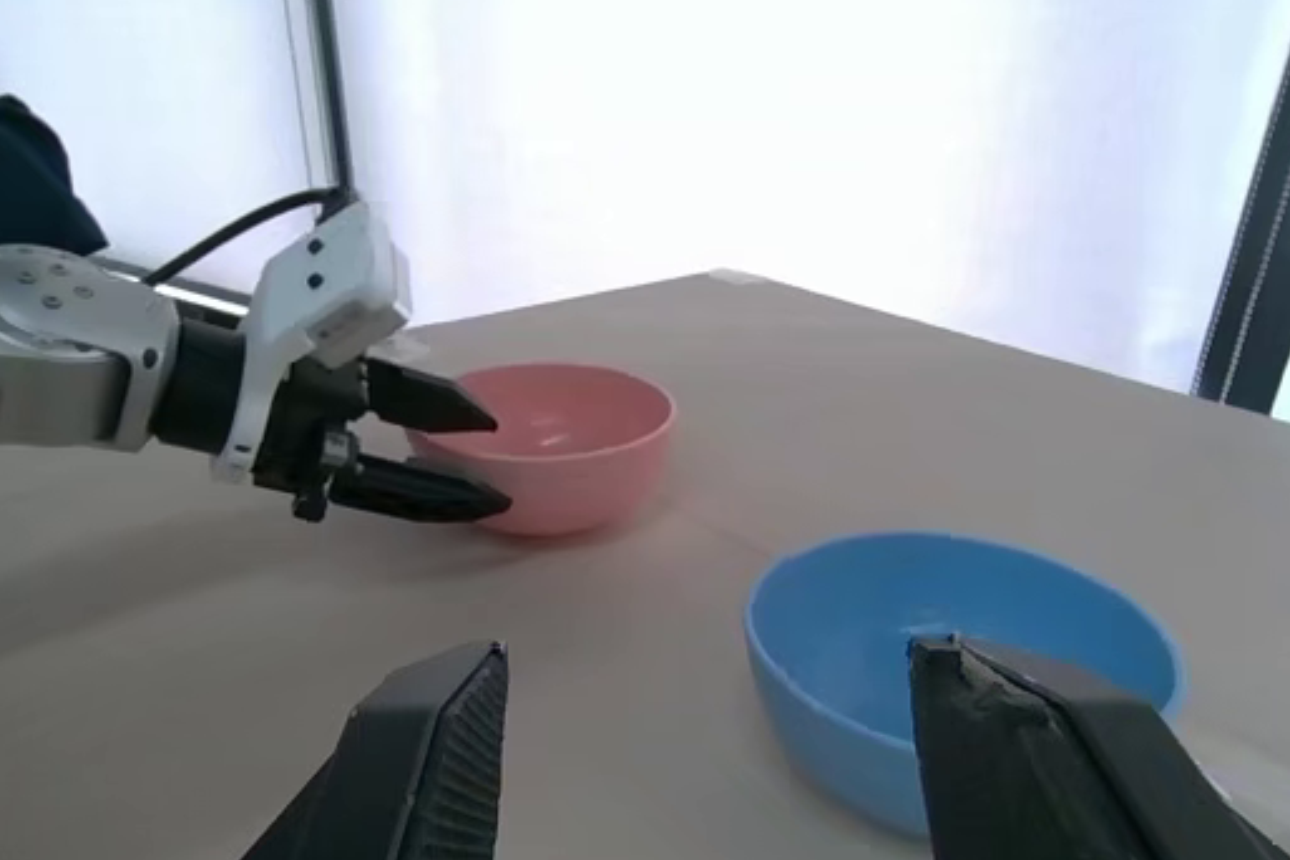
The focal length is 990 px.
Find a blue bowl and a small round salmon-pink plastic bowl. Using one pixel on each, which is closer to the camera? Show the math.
Blue bowl: at (838, 612), depth ≈ 34.6 cm
Small round salmon-pink plastic bowl: at (559, 468), depth ≈ 43.0 cm
Comparison: 34.6 < 43.0
Closer: blue bowl
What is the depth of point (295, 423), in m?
0.370
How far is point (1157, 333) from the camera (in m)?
0.848
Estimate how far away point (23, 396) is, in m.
0.330
